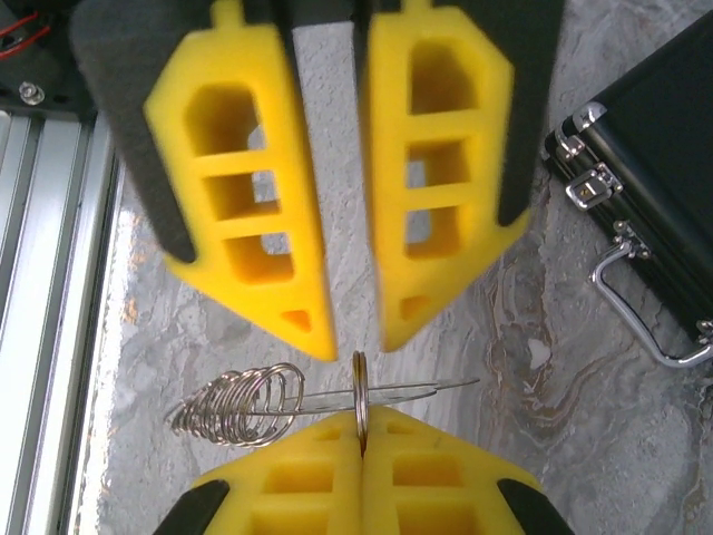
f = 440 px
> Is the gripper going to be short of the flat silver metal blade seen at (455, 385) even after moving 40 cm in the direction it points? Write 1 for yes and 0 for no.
0
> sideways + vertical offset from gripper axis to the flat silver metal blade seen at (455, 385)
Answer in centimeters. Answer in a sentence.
Go 6.5 cm right and 12.6 cm down.
